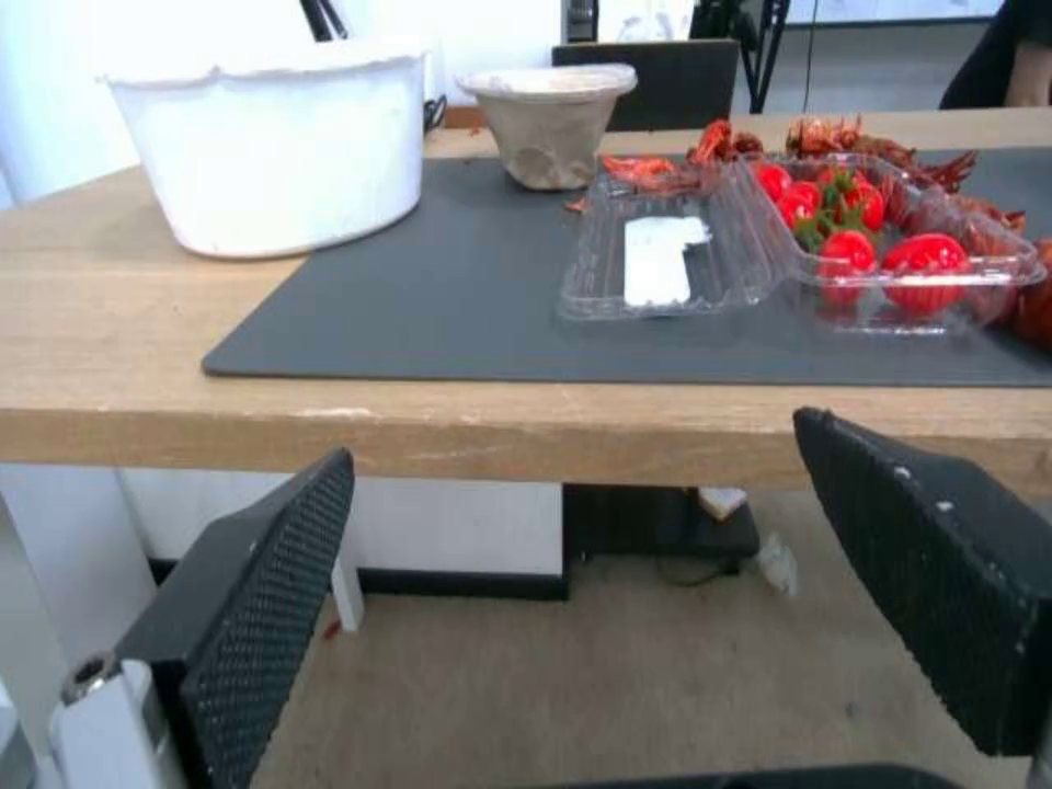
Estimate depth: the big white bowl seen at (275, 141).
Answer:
325 mm
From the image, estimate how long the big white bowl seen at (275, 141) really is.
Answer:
187 mm
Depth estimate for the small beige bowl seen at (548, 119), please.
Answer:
399 mm
